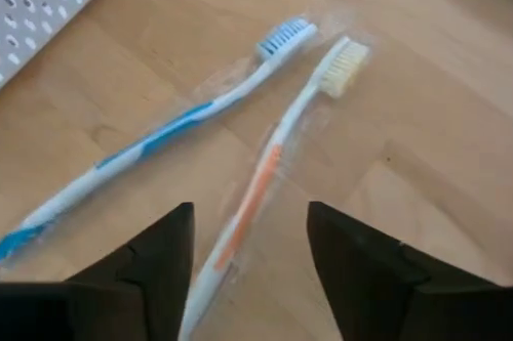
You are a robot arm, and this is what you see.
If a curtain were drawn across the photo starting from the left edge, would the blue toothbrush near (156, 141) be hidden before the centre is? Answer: yes
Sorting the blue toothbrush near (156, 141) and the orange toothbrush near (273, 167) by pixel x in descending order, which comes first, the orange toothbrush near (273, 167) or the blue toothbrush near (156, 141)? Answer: the orange toothbrush
